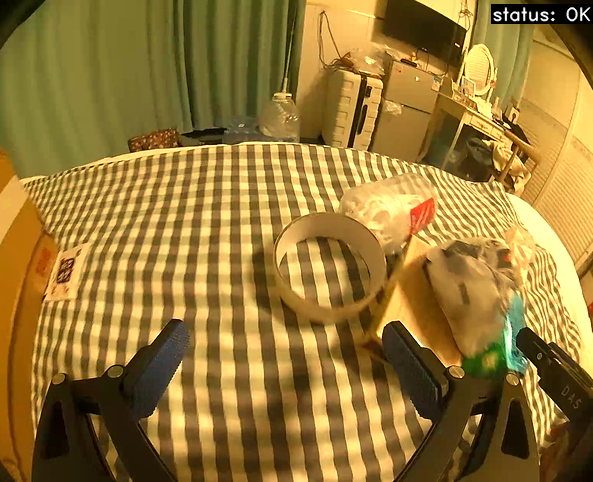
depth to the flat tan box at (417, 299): 14 centimeters
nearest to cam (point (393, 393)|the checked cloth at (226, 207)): Point (393, 393)
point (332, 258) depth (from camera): 19 centimeters
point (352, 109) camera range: 126 centimeters
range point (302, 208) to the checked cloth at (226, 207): 7 centimeters
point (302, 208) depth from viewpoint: 22 centimeters
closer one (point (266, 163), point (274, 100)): Point (266, 163)
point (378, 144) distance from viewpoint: 145 centimeters
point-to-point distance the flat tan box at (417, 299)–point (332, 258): 8 centimeters
